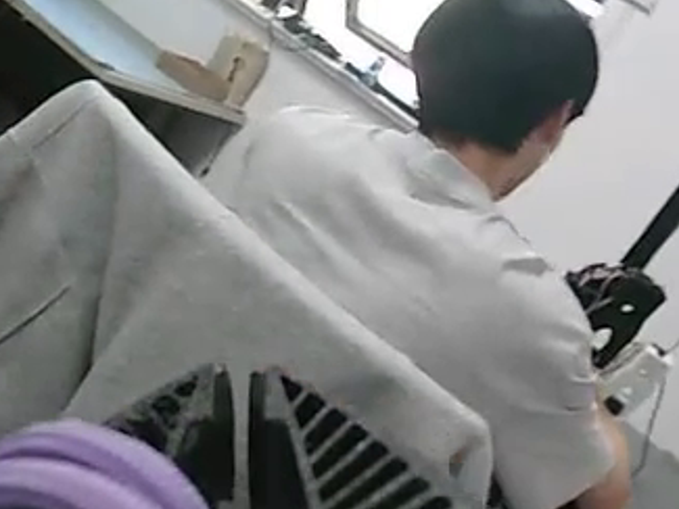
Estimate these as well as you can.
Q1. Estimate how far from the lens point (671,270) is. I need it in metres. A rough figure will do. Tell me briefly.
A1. Its depth is about 1.9 m.

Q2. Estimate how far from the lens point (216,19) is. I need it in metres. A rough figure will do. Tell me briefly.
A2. Its depth is about 2.6 m.

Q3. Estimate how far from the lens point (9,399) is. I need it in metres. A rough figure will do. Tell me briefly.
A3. Its depth is about 0.8 m.

